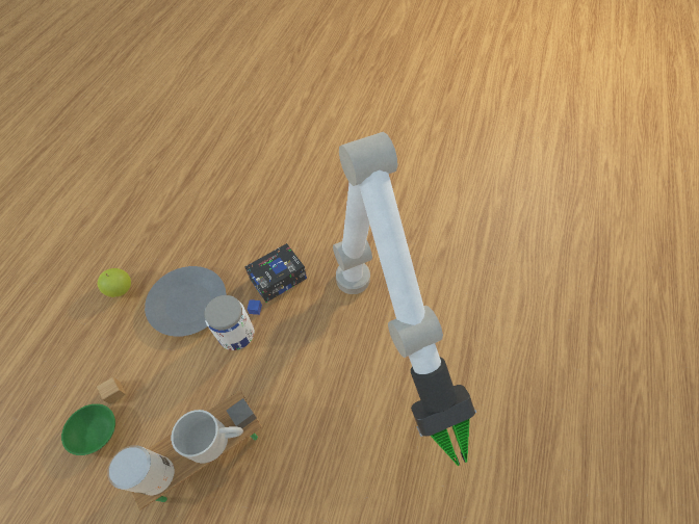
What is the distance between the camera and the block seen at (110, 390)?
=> 1011 mm
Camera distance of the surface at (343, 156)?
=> 706 mm
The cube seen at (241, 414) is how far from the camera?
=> 904 mm
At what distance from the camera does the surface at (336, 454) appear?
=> 962 mm
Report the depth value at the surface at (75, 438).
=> 989 mm
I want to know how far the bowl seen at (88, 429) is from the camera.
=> 1001 mm
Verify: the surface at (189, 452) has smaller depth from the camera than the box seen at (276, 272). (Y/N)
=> Y
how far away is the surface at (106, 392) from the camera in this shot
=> 1009 mm
